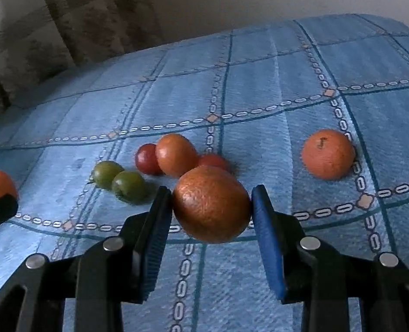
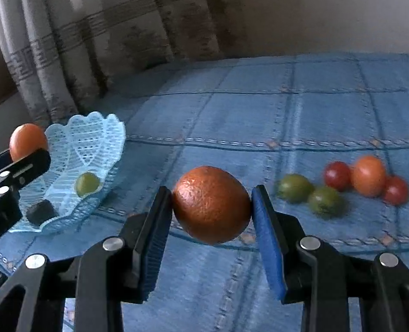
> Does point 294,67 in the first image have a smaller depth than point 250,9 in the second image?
yes
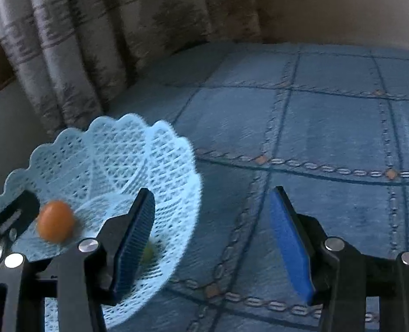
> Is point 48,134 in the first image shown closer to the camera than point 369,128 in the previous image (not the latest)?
no
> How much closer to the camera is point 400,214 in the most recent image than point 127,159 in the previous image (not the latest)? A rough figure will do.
182 mm
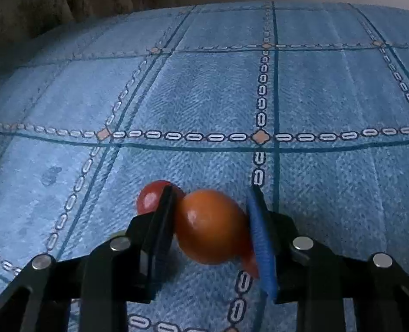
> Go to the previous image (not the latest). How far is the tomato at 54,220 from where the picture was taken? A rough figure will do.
216 mm
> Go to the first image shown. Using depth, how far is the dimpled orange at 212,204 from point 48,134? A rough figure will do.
351 mm
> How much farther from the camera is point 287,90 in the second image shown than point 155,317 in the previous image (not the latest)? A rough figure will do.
224 mm
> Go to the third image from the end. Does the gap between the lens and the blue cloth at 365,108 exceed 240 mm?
yes
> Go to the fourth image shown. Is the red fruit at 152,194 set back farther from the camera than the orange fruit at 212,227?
yes
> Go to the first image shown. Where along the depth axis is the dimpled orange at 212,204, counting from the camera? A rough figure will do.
111 mm
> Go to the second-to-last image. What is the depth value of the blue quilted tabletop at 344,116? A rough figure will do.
264 mm
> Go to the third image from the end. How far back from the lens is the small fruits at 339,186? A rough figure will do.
232 mm
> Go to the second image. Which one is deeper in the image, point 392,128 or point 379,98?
point 379,98
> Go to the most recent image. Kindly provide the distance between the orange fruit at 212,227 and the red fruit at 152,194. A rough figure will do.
42 mm
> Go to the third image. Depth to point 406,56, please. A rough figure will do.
323 mm
